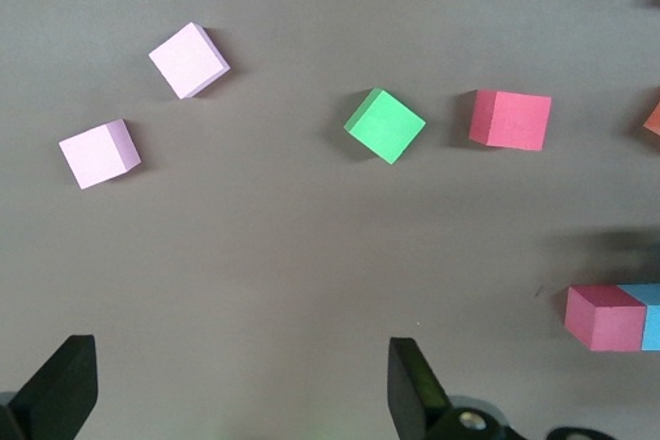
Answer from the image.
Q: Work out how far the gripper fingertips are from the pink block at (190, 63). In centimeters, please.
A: roughly 43 centimeters
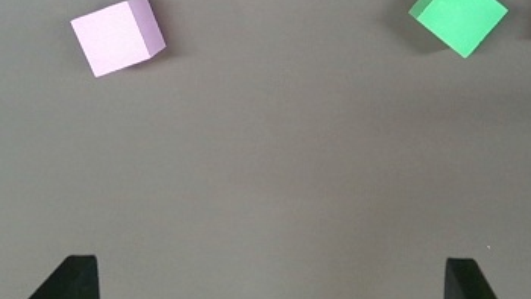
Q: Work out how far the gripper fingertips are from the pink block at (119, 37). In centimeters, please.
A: roughly 45 centimeters
